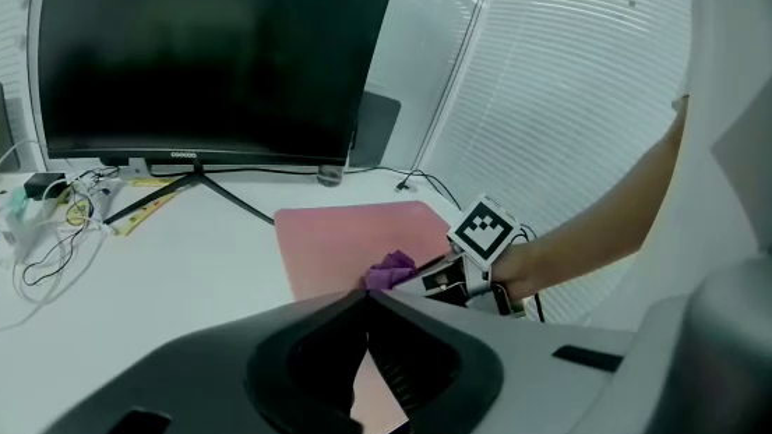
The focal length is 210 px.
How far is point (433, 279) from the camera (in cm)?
26.0
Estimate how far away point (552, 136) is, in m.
0.48
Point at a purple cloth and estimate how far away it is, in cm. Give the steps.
Position in the image: (395, 270)
Endpoints: (364, 284), (412, 260)
Span in pixels = sqrt((412 - 364)^2 + (284 - 260)^2) = 54 px
True span: about 8.3 cm
Distance from the camera = focal length * true span / span in pixels = 210 * 8.3 / 54 = 32.3 cm
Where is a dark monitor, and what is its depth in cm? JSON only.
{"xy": [219, 42], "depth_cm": 23.9}
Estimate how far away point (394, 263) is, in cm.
31.3
